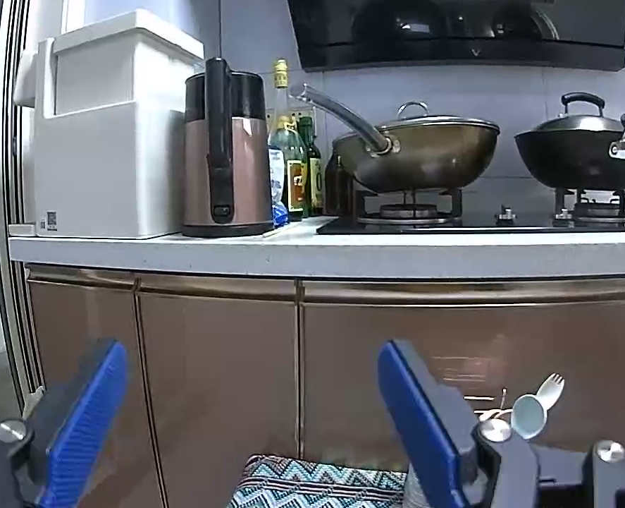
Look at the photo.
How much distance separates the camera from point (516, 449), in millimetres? 76 millimetres.
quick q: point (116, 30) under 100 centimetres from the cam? Yes.
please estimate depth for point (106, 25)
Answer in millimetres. 574 millimetres.
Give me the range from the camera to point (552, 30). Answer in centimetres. 84.1 centimetres.
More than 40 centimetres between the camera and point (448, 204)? Yes.
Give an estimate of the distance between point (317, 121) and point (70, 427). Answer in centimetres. 106.6 centimetres.
